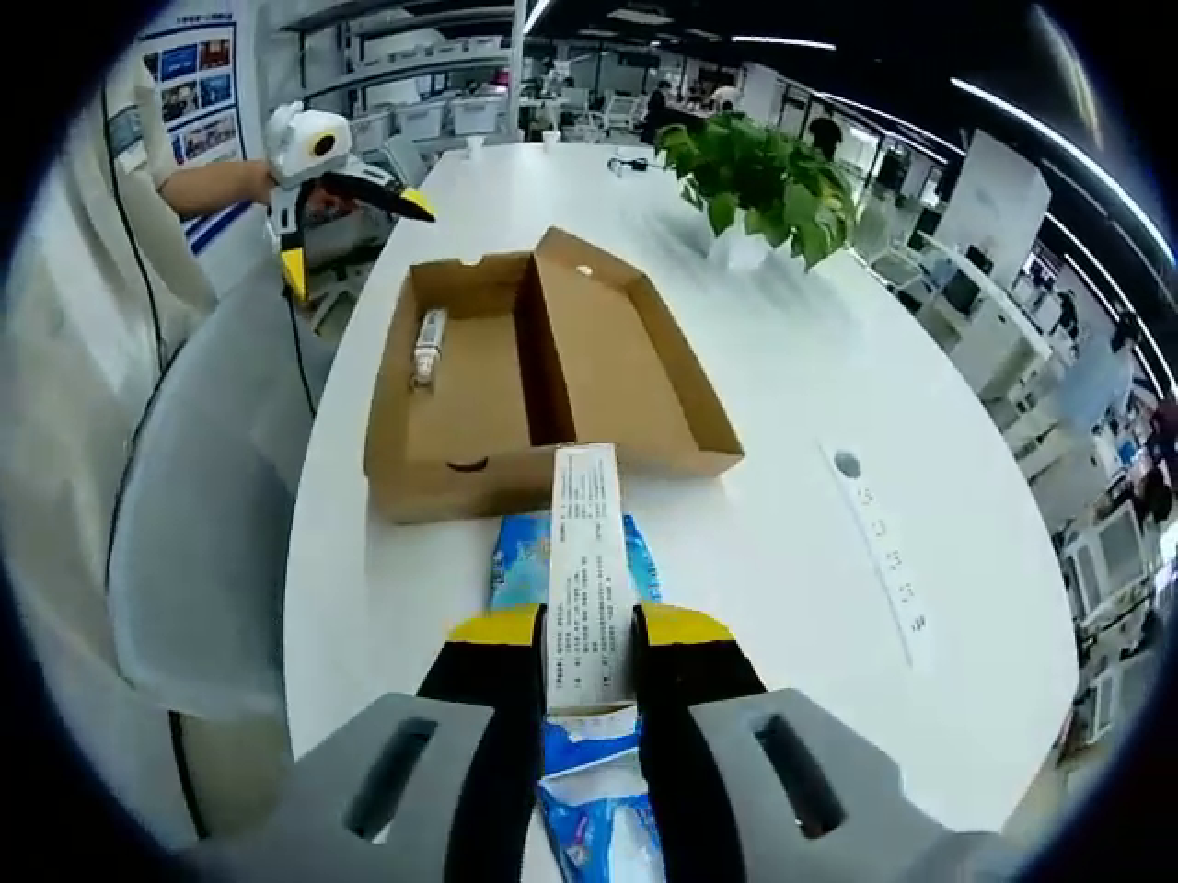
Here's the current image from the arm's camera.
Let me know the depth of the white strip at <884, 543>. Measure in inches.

The white strip at <884, 543> sits about 12.7 inches away.

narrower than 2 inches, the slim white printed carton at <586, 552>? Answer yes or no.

Yes

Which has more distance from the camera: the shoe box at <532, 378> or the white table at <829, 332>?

The white table.

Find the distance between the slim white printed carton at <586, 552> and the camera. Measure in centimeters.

The slim white printed carton at <586, 552> sits about 12.9 centimeters away.

